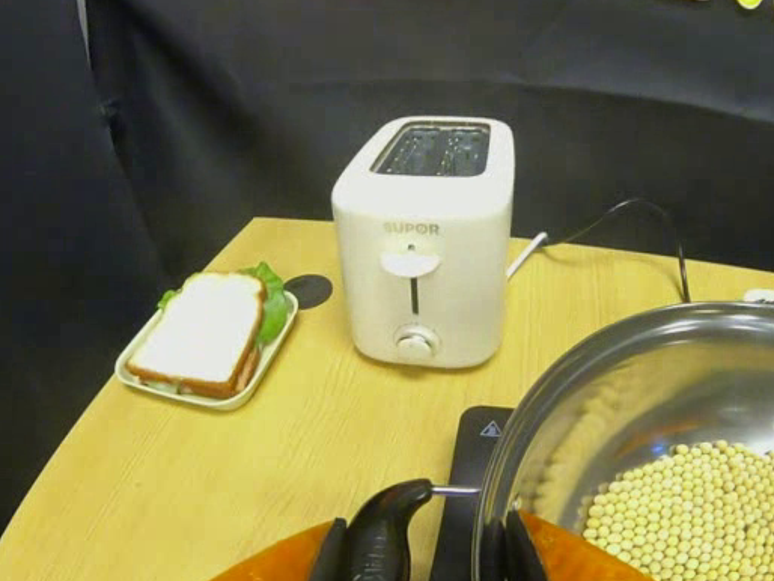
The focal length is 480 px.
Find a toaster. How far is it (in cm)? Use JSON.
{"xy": [423, 237], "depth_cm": 28.0}
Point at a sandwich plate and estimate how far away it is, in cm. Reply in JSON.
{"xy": [214, 404], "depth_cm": 31.2}
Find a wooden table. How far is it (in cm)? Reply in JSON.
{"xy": [160, 492], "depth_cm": 26.5}
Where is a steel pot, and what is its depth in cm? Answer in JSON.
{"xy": [761, 402], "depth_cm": 20.8}
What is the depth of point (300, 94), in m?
0.511
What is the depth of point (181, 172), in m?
0.573
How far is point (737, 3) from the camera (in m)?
0.372
